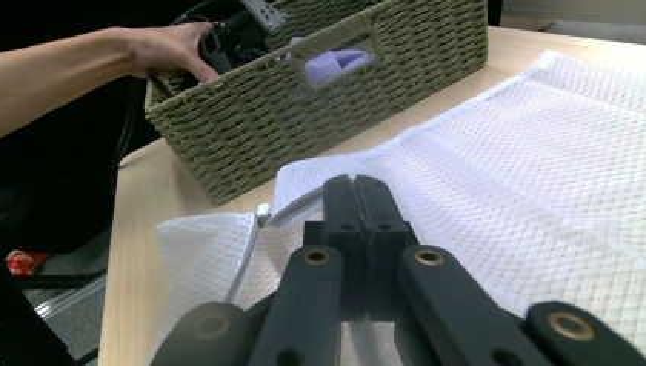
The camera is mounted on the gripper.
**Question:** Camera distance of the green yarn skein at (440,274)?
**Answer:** I can't spot any green yarn skein.

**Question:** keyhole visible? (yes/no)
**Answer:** no

**Question:** What distance is pixel (131,340) from the camera at?
**Answer:** ~25.8 centimetres

**Question:** Locate the basket and estimate the distance from the camera (cm).
**Answer:** (320,114), 35.9 centimetres

